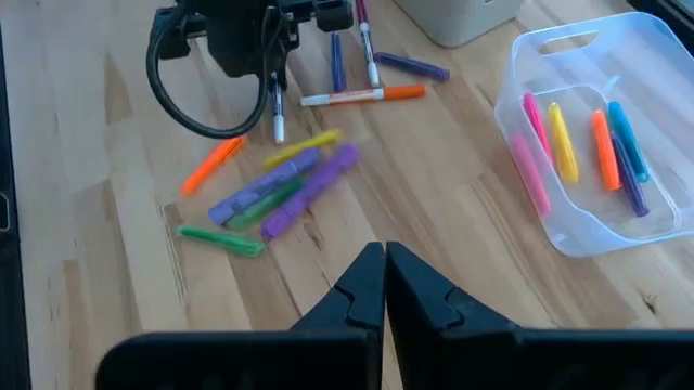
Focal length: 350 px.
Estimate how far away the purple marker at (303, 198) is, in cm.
34.7
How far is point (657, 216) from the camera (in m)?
0.32
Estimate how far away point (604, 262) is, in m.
0.31
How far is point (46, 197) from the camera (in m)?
0.36
